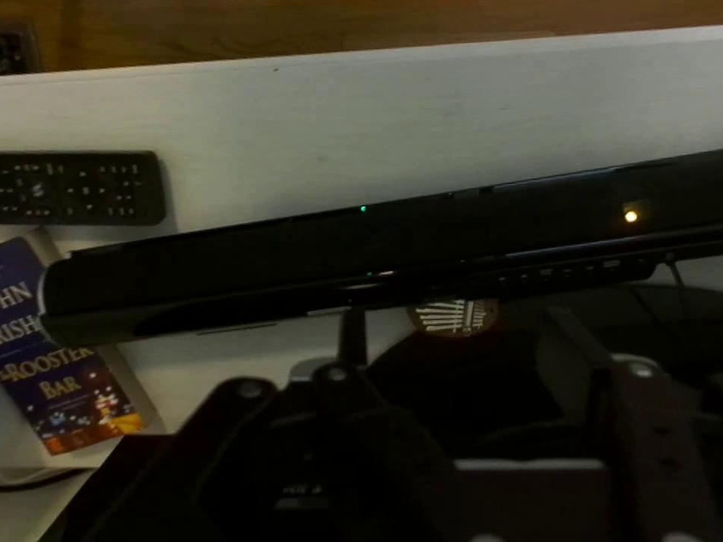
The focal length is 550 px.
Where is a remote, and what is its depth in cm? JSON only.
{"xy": [54, 189], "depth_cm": 41.4}
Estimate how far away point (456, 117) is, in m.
0.394
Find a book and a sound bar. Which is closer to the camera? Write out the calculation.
Book: pixel (28, 339), depth ≈ 46.0 cm
Sound bar: pixel (247, 263), depth ≈ 37.6 cm
Depths: 37.6 < 46.0
Closer to the camera: sound bar
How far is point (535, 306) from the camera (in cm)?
43.6
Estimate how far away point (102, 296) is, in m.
0.389
